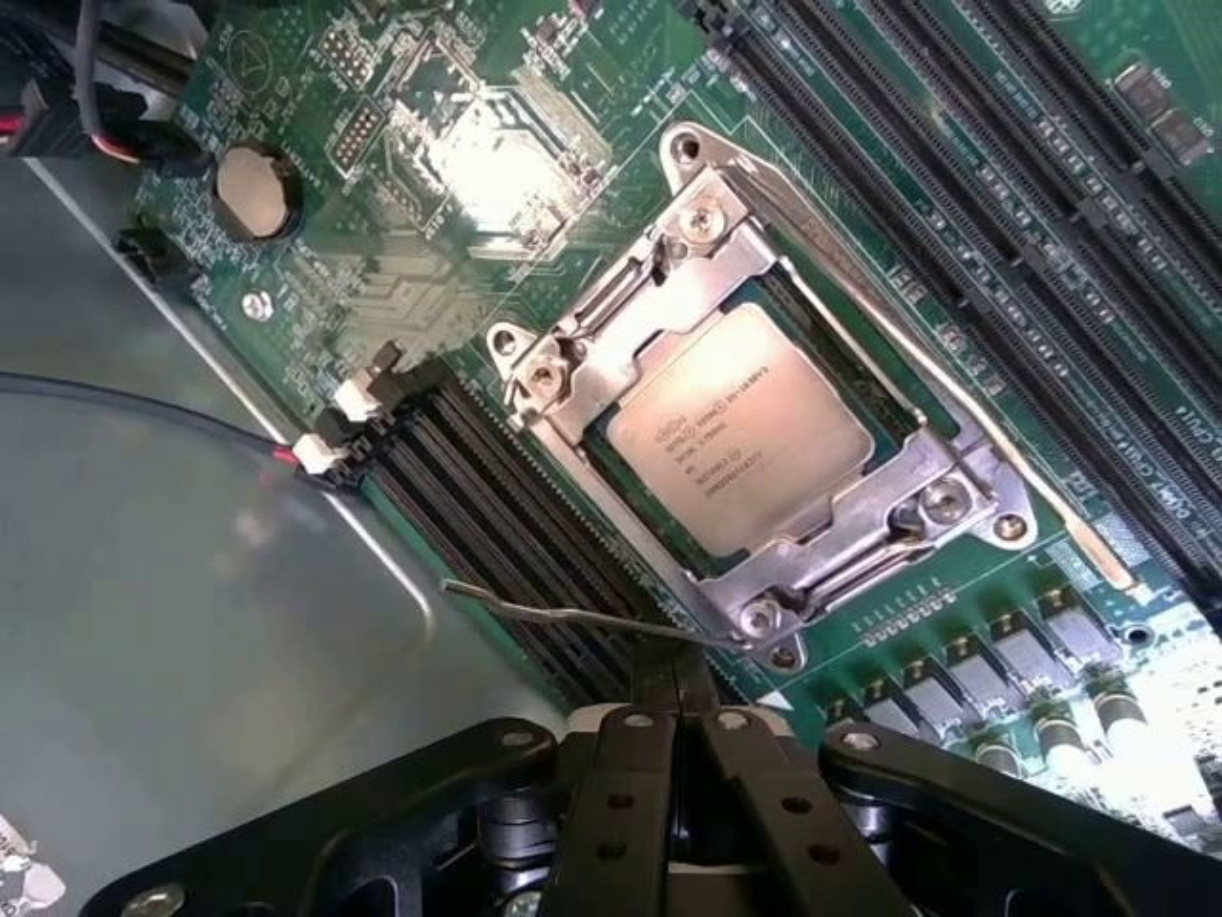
To slide the coin battery seen at (254, 191) away from the cpu seen at (768, 432), which way do I push it, right or left, from the camera's view?

left

If you sort the coin battery seen at (254, 191) and the cpu seen at (768, 432) by x ascending, which is at index 0, the coin battery seen at (254, 191) or the cpu seen at (768, 432)?

the coin battery

